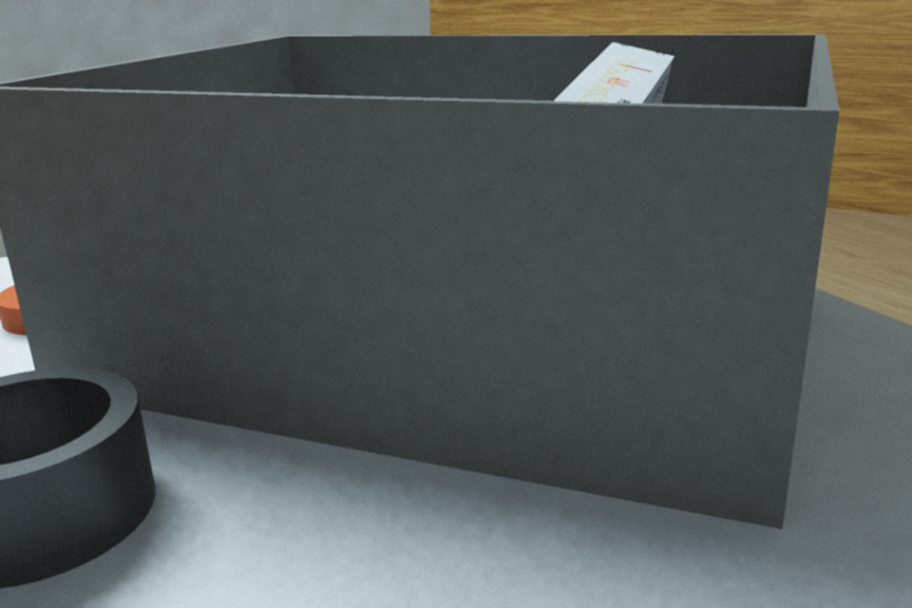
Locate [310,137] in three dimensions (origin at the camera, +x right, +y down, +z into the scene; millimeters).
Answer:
(-62, -71, 362)

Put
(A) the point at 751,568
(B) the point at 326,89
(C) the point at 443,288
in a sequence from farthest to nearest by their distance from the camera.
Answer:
(B) the point at 326,89 > (C) the point at 443,288 > (A) the point at 751,568

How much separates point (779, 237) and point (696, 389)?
2.76 inches

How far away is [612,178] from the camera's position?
1.053ft

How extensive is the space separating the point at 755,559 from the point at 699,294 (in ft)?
0.349

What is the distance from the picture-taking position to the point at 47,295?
455 millimetres

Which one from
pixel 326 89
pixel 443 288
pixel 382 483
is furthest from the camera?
pixel 326 89

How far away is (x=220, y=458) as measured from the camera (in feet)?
1.354

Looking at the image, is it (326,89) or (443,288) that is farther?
(326,89)

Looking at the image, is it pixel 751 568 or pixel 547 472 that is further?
pixel 547 472

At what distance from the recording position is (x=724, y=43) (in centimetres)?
56.1

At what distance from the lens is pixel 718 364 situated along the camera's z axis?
33.2cm

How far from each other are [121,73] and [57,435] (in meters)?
0.229

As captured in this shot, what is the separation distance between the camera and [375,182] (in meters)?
0.358

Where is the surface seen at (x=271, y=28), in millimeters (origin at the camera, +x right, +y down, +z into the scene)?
(-222, -332, 1019)

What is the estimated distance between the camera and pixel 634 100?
16.72 inches

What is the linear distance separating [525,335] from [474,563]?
0.312ft

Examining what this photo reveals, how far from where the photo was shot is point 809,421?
0.427 meters

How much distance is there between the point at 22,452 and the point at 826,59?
0.433m

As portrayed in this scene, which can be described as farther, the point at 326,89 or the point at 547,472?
the point at 326,89

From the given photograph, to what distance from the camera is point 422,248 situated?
36.2 centimetres

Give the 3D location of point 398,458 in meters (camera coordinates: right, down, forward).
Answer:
(-0.028, 0.074, 0.408)

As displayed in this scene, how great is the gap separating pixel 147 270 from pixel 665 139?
26.0 cm
